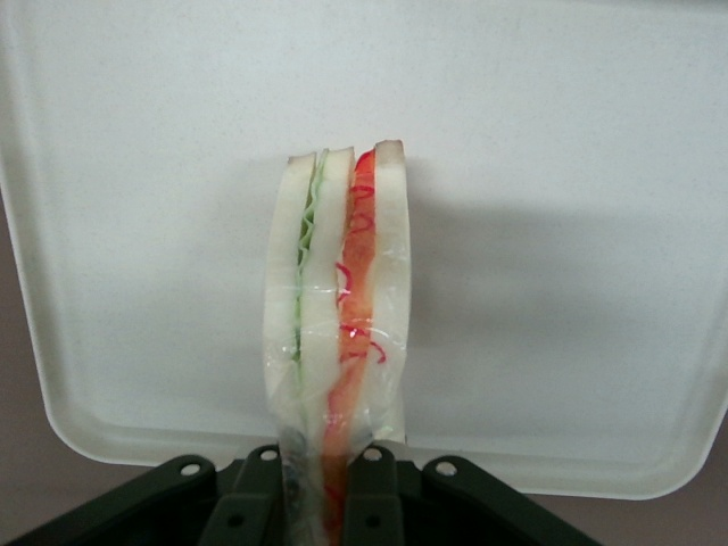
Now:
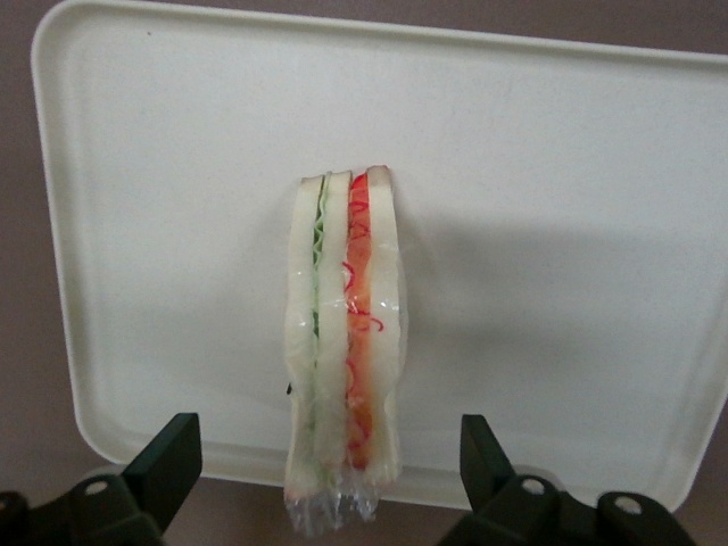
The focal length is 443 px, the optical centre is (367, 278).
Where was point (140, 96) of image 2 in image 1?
[97, 42]
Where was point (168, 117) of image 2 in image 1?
[132, 67]
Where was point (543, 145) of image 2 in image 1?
[553, 90]
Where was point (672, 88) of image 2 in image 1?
[696, 20]
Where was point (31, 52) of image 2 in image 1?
out of view
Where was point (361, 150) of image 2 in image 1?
[353, 101]
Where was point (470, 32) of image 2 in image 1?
out of view
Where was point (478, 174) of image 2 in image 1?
[483, 125]
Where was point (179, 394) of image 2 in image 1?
[161, 381]
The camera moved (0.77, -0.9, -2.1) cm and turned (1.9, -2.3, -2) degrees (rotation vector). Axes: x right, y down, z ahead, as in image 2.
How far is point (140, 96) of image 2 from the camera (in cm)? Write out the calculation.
In image 1: (97, 42)
Lens distortion: small
Corrected for the turn = (97, 42) rotated by (-1.9, 2.3, 2) degrees = (133, 57)
Shift in y = 57 − 96 = -39 px
Pixels from centre = 57 − 278 = -221 px
Depth = (focal length × move down − pixels from centre × move ahead) ÷ shift = (443 × (-0.9) − (-221) × (-2.1)) ÷ (-39) = (-398.7 − 464.1) ÷ (-39) = -862.8 ÷ (-39) = 22.1 cm
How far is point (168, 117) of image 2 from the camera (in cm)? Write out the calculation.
In image 1: (132, 67)
Lens distortion: small
Corrected for the turn = (132, 67) rotated by (-1.9, 2.3, 2) degrees = (165, 81)
Shift in y = 81 − 117 = -36 px
Pixels from centre = 81 − 278 = -197 px
Depth = (focal length × move down − pixels from centre × move ahead) ÷ shift = (443 × (-0.9) − (-197) × (-2.1)) ÷ (-36) = (-398.7 − 413.7) ÷ (-36) = -812.4 ÷ (-36) = 22.6 cm
